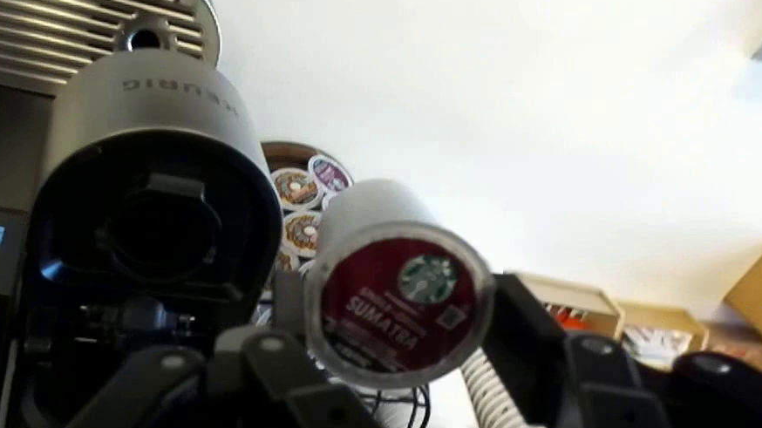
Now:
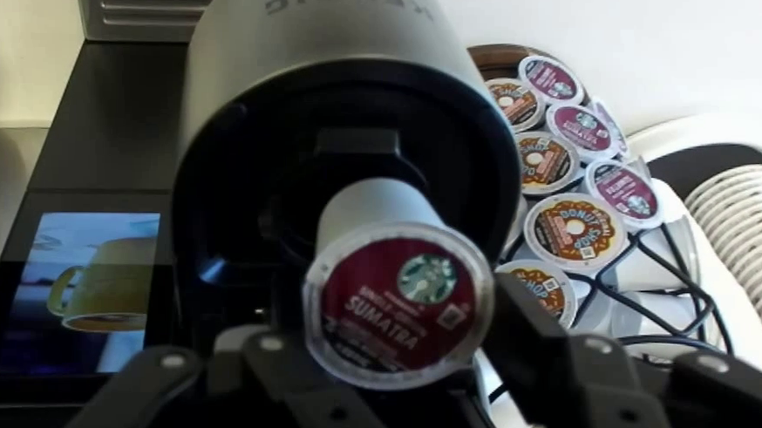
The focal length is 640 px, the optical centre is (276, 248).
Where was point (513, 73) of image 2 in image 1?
[304, 166]
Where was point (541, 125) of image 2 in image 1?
[319, 208]
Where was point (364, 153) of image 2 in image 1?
[180, 195]
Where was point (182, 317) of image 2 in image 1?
[19, 306]
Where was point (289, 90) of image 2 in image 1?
[134, 143]
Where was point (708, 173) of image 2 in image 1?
hidden
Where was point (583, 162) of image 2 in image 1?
hidden
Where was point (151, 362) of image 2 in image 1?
on the gripper
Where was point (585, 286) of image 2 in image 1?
hidden
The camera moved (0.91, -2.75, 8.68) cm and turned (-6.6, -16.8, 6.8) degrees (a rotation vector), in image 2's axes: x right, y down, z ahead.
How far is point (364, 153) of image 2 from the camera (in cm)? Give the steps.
Match in image 1: (180, 195)
Lens distortion: small
With the camera's turn undone = (180, 195) rotated by (6.6, 16.8, -6.8) degrees = (359, 120)
Parallax in y = 120 − 153 = -33 px
Pixels from centre = 120 − 248 = -128 px
Depth = (focal length × move down − pixels from centre × move ahead) ÷ parallax = (640 × (-2.75) − (-128) × 8.68) ÷ (-33) = (-1760 − (-1111.04)) ÷ (-33) = -648.96 ÷ (-33) = 19.7 cm
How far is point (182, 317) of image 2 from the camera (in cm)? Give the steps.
Match in image 1: (19, 306)
Lens distortion: small
With the camera's turn undone = (19, 306) rotated by (6.6, 16.8, -6.8) degrees = (223, 248)
Parallax in y = 248 − 317 = -69 px
Pixels from centre = 248 − 248 = 0 px
Depth = (focal length × move down − pixels from centre × move ahead) ÷ parallax = (640 × (-2.75) − 0 × 8.68) ÷ (-69) = (-1760 − 0) ÷ (-69) = -1760 ÷ (-69) = 25.5 cm
